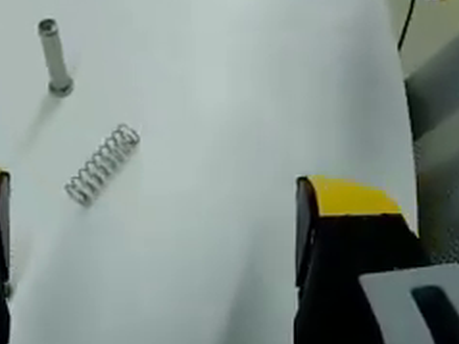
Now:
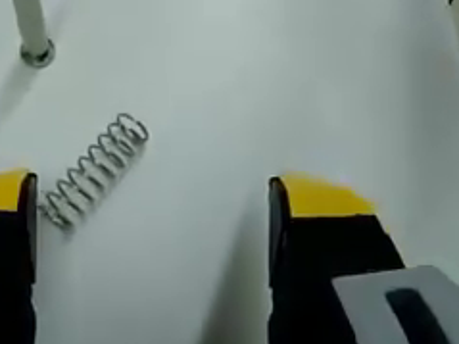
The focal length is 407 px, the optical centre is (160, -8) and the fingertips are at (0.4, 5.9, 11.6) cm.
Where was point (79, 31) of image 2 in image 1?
[91, 70]
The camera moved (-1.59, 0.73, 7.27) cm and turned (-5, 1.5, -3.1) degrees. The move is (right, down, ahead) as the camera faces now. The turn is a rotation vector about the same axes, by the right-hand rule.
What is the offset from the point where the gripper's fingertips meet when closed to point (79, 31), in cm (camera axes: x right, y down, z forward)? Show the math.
Match in image 1: (91, 70)
Lens distortion: small
Corrected for the turn = (91, 70) rotated by (5, -1.5, 3.1) degrees = (78, 30)
Shift in x = 78 − 79 = -1 px, too small to triangulate
Depth by eye ≈ 20.0 cm
Right of the camera = (x − centre x) × depth / focal length = (79 − 160) × 20.0 / 407 = -4.0 cm
Down from the camera = (y − centre y) × depth / focal length = (31 − (-8)) × 20.0 / 407 = 1.9 cm
From the fingertips = (right, down, depth) − fingertips = (-4.0, 1.9, 20.0) − (0.4, 5.9, 11.6) = (-4.4, -4.0, 8.4) cm
Between the fingers? no
